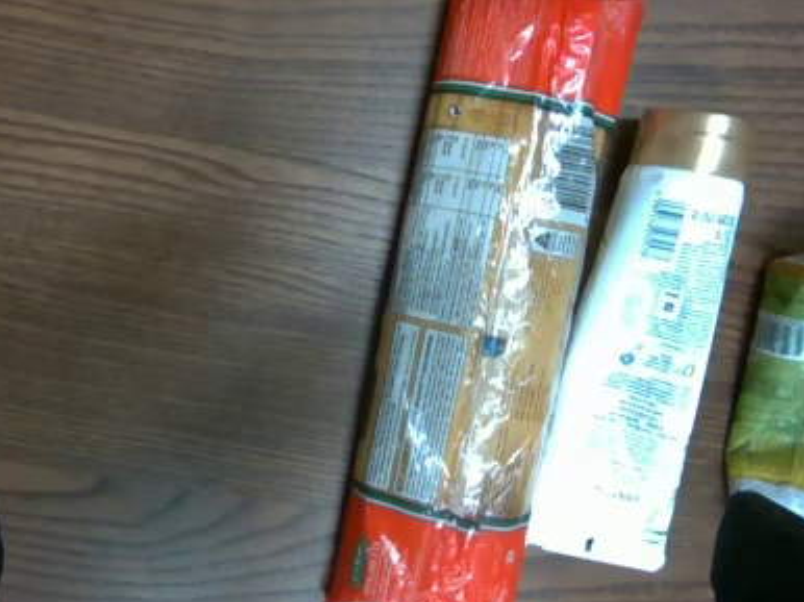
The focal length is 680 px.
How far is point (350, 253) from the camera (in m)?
0.318
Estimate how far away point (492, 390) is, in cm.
28.8
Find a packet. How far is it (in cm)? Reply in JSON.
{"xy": [538, 42], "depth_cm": 27.6}
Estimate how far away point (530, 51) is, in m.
0.276
